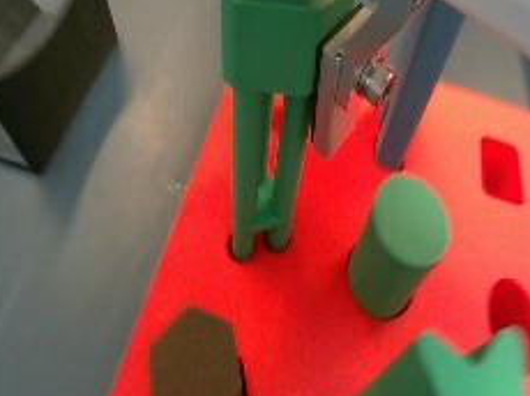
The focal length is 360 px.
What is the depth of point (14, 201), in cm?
25.3
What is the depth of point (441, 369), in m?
0.07
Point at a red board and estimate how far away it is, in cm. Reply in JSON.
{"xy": [307, 346], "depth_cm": 17.1}
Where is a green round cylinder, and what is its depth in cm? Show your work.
Pixel: (406, 231)
Edge pixels: (363, 233), (435, 263)
Size in pixels = sqrt((435 - 363)**2 + (263 - 233)**2) = 78 px
Actual size ~ 3.0 cm
Depth = focal length * actual size / size in pixels = 360 * 3.0 / 78 = 13.8 cm
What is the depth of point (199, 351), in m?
0.12
